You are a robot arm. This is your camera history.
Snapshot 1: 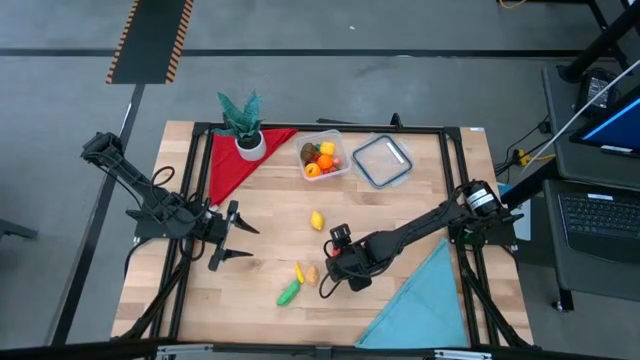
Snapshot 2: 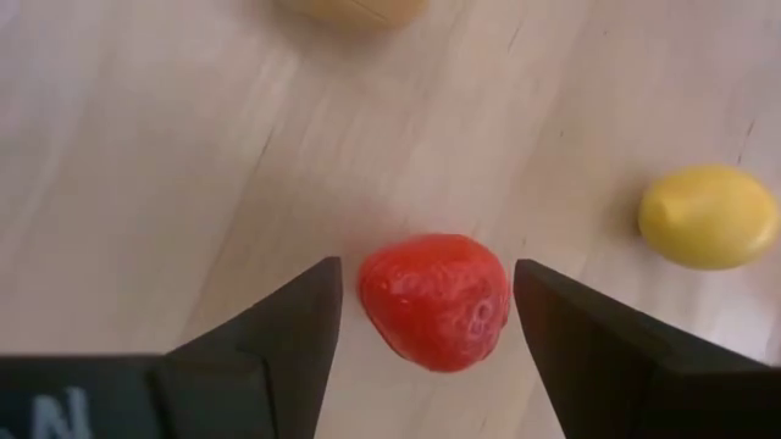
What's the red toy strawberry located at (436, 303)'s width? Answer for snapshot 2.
1.6 inches

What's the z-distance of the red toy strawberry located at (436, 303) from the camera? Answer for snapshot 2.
4.3 inches

